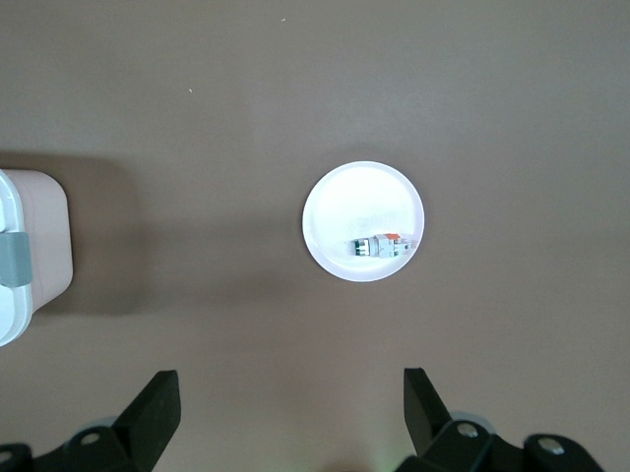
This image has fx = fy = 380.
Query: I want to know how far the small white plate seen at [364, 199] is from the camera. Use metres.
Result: 0.585 metres
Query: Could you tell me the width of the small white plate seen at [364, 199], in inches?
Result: 7.3 inches
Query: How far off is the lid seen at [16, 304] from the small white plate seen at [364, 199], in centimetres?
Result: 47.5 centimetres
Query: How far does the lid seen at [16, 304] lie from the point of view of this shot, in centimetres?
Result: 45.2 centimetres
